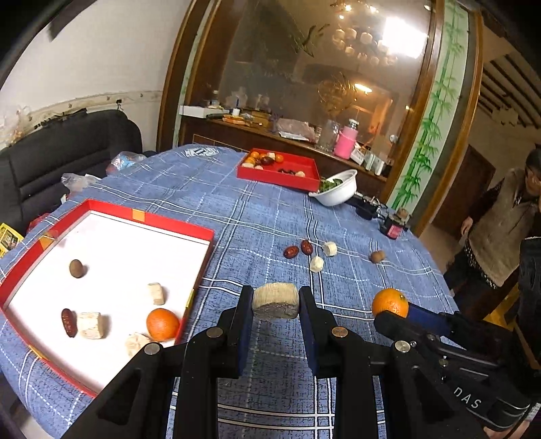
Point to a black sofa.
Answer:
(51, 159)

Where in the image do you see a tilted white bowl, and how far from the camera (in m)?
[336, 191], 0.487 m

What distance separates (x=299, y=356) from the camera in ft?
0.673

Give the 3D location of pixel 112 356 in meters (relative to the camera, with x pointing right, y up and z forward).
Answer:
(-0.155, -0.113, 0.133)

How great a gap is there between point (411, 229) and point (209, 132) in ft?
3.987

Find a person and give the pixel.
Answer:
(500, 230)

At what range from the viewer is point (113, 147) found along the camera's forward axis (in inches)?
34.94

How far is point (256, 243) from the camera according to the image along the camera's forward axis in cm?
34.6

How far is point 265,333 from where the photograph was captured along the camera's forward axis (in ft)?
0.722

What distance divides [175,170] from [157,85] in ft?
4.391

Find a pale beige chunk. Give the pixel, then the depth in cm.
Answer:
[276, 301], 10.7 cm

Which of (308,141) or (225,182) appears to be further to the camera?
(308,141)

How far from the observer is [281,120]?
1023 mm

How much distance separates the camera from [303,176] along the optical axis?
23.20 inches

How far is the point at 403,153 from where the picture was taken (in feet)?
2.379

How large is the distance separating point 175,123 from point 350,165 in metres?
1.240

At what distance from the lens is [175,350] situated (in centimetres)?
7.1

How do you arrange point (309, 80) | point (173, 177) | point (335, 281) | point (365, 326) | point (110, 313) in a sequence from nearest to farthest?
point (110, 313) → point (365, 326) → point (335, 281) → point (173, 177) → point (309, 80)

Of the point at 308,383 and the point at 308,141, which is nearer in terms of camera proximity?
the point at 308,383

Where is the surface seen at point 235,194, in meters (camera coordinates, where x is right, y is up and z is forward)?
(-0.085, 0.107, 0.473)

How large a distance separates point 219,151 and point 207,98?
29.34 inches
